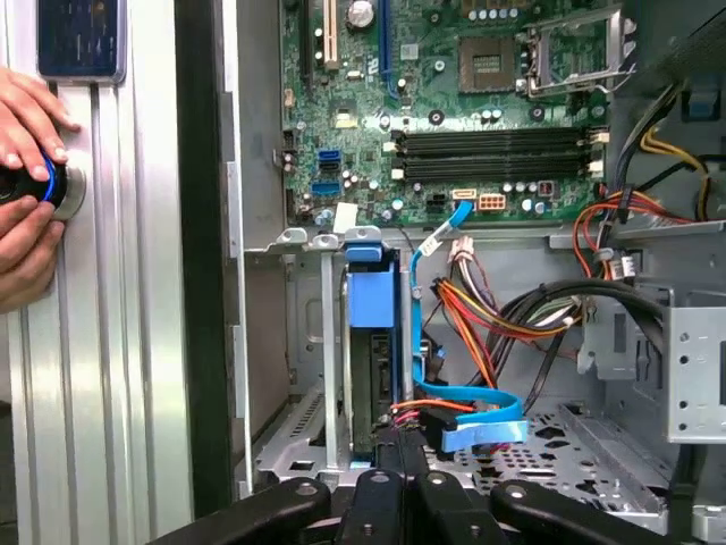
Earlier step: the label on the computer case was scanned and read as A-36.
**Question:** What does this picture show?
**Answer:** It shows an open computer case with a green circuit board, coloured cables and a blue drive holder, while someone's hands hold a round dark device beside it and a black gripper reaches in from below.

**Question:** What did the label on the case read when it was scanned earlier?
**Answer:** The label on the case read A-36.

**Question:** Give the depth of pixel 243,496 relative to the camera.
**Answer:** 8.4 inches.

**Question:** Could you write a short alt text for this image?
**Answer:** A black gripper reaches into an open desktop computer while a person's hands hold a round device at the left.

**Question:** Pixel 70,443 and the point at 373,342: which of them is farther from the lens?
**Answer:** Pixel 70,443.

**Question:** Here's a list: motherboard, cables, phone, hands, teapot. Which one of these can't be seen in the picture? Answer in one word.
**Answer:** Teapot

